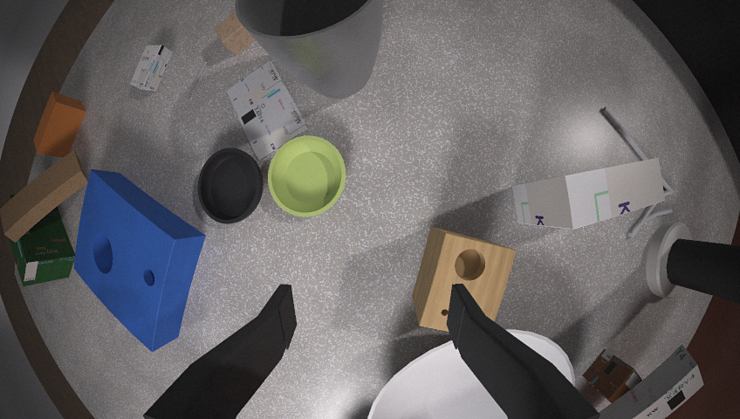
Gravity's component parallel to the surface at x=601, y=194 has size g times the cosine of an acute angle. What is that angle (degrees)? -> 90 deg.
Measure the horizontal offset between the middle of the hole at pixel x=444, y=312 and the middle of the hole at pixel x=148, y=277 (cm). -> 25.0 centimetres.
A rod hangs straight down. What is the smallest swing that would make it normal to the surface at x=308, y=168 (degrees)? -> 0 deg.
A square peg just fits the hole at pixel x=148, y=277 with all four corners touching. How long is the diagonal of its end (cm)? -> 1.6 centimetres.
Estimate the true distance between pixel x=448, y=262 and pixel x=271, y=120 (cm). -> 19.2 centimetres.
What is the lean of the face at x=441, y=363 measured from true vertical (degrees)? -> 61 deg.
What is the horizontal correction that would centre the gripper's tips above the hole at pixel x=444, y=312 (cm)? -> 4.7 centimetres.
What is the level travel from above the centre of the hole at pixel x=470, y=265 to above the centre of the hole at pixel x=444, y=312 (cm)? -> 3.4 centimetres.
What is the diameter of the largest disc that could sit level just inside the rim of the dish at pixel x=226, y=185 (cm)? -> 6.0 centimetres.
